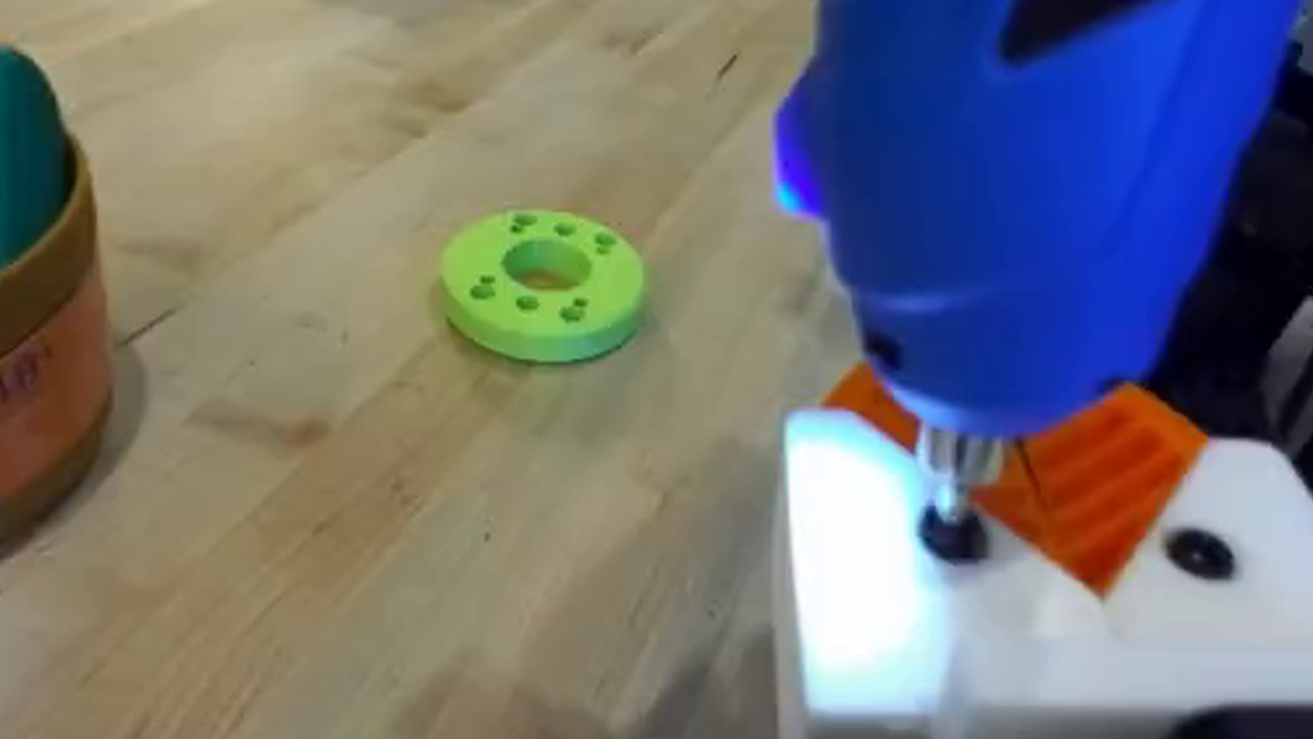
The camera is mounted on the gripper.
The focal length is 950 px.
1. Please work out how wide the green disc at pixel (x=546, y=279) is. Use cm. Return JSON.
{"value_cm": 8.4}
2. Depth-wise, the green disc at pixel (x=546, y=279) or the brownish-orange bucket at pixel (x=9, y=362): which comes first? Return JSON.
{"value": "brownish-orange bucket"}
